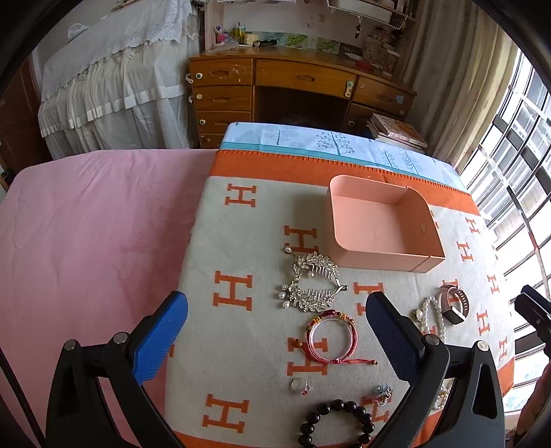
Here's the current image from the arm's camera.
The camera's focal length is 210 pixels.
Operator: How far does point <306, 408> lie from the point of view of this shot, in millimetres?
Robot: 172
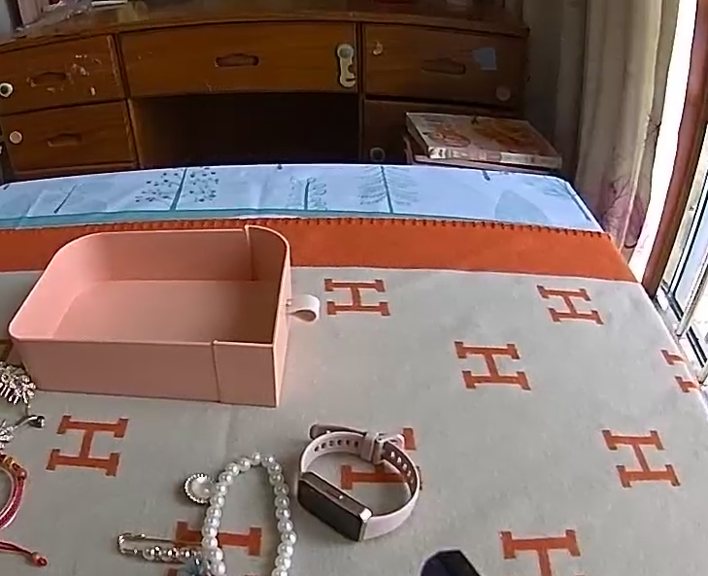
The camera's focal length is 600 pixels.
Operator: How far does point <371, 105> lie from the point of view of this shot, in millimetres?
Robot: 1209
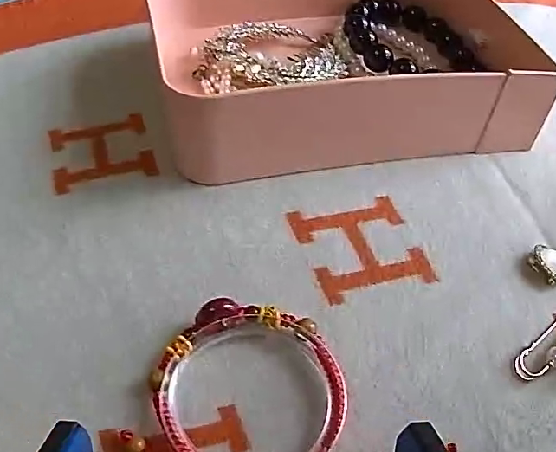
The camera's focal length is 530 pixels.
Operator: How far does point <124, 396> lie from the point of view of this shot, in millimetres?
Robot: 162
